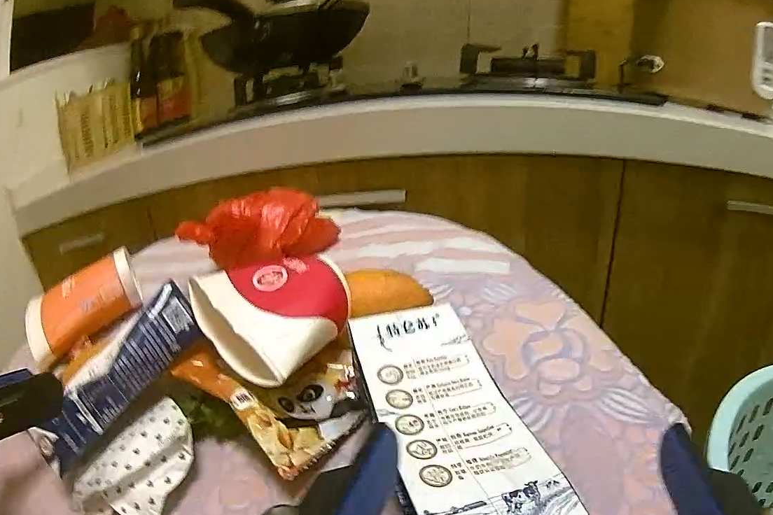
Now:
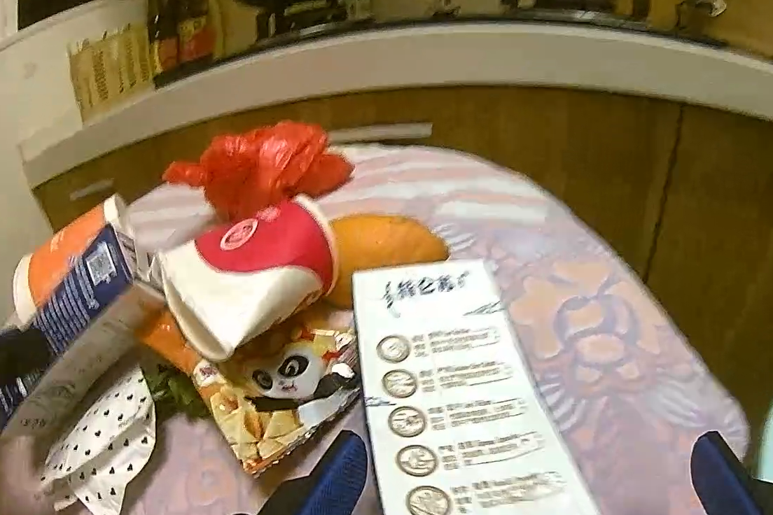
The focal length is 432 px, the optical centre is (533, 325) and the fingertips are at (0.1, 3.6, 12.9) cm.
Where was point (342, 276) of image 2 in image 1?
[349, 320]
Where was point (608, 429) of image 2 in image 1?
[570, 427]
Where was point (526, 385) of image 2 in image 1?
[495, 393]
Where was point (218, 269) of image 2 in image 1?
[257, 311]
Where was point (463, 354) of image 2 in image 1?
[444, 374]
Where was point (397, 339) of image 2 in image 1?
[392, 368]
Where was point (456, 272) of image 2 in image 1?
[430, 315]
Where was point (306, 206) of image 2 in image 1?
[319, 263]
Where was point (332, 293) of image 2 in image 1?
[342, 334]
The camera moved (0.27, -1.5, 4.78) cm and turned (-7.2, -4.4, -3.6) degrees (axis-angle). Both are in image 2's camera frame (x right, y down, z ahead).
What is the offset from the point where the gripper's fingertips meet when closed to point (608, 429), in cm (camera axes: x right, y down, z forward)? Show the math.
Match in image 1: (570, 427)
Lens distortion: small
Corrected for the turn = (570, 427) rotated by (7.2, 4.4, 3.6) degrees = (598, 375)
Parallax in y = 375 − 429 = -54 px
Pixels from centre = 375 − 325 = 50 px
Depth = (focal length × move down − pixels from centre × move ahead) / parallax = (432 × (-1.5) − 50 × 4.78) / (-54) = (-648 − 239) / (-54) = -887 / (-54) = 16.4 cm
Right of the camera ≈ 2.9 cm
Down from the camera ≈ 4.1 cm
From the fingertips = (right, down, depth) − fingertips = (2.9, 4.1, 16.4) − (0.1, 3.6, 12.9) = (2.8, 0.5, 3.5) cm
Is that point where the fingertips would close? no
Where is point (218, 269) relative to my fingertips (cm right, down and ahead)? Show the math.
Match in image 1: (257, 311)
Lens distortion: too large to triangulate
Depth ≈ 13.4 cm
Right of the camera ≈ -12.3 cm
Down from the camera ≈ -2.2 cm
From the fingertips = (right, down, depth) − fingertips = (-12.3, -2.2, 13.4) − (0.1, 3.6, 12.9) = (-12.4, -5.8, 0.5) cm
Is that point where the fingertips would close? no
